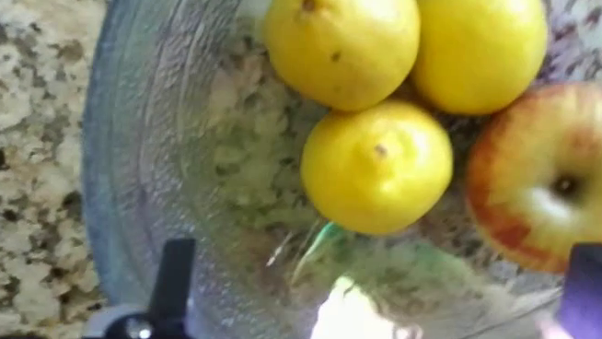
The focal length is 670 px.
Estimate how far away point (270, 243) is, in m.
0.349
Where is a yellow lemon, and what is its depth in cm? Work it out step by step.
Position in the image: (376, 160)
Edge pixels: (303, 185), (452, 152)
Apparent size = sqrt((452 - 303)**2 + (185 - 152)**2) = 153 px
True size ~ 6.4 cm
Depth = focal length * true size / apparent size = 670 * 6.4 / 153 = 28.0 cm
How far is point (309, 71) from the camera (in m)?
0.250
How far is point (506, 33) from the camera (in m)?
0.261
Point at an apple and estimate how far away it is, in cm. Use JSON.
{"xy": [572, 157], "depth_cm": 26.7}
